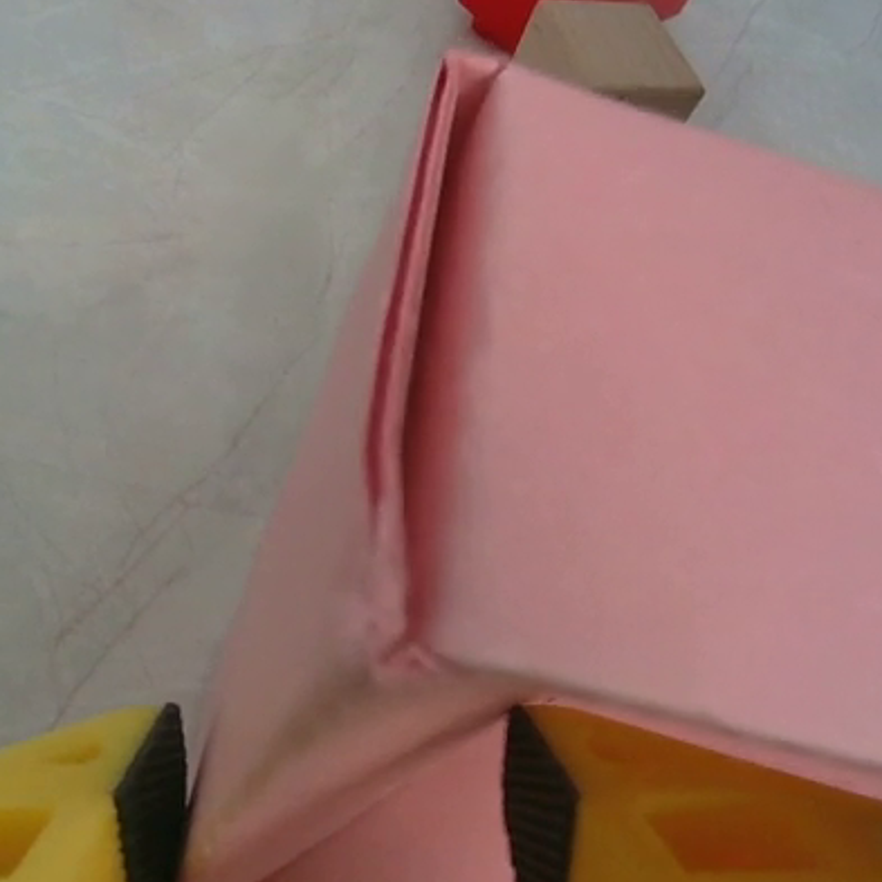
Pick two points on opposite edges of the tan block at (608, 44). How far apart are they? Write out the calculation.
Actual size ~ 3.8 cm
Opposite edges: (529, 17), (697, 75)
Size in pixels = sqrt((697 - 529)**2 + (75 - 17)**2) = 178 px
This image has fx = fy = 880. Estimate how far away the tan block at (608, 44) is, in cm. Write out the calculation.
Depth = focal length * actual size / size in pixels = 880 * 3.8 / 178 = 18.8 cm
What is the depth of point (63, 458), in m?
0.143
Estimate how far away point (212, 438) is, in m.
0.151
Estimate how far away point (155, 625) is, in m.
0.133
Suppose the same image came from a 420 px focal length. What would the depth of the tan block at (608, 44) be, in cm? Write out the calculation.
Depth = focal length * actual size / size in pixels = 420 * 3.8 / 178 = 9.0 cm
